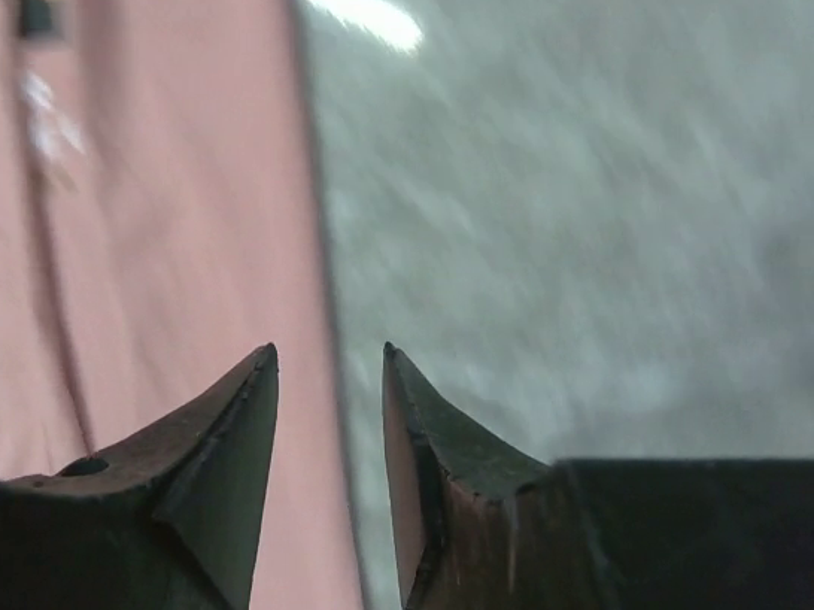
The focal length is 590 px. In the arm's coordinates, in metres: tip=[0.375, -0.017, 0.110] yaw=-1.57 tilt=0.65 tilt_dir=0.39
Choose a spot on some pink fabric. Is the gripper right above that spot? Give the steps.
Pink fabric: pixel (87, 287)
Where the gripper would land: (405, 267)
Error right in the image ≈ -0.159 m
Error up in the image ≈ -0.021 m
Image right, in the arm's axes = (cos(yaw), sin(yaw)) = (cos(-1.57), sin(-1.57)) = (0.001, -1.000)
Image up, in the arm's axes = (-sin(yaw), cos(yaw)) = (1.000, 0.001)
Move = error right × image right + error up × image up = -0.159 × (0.001, -1.000) + (-0.021) × (1.000, 0.001) = (-0.021, 0.159) m
New position = tip + move = (0.375, -0.017) + (-0.021, 0.159) = (0.354, 0.142) m
Length of the move = √((-0.021)² + 0.159²) = 0.160 m
Lined up (within 0.02 m)? 0.160 ≥ 0.02, so no
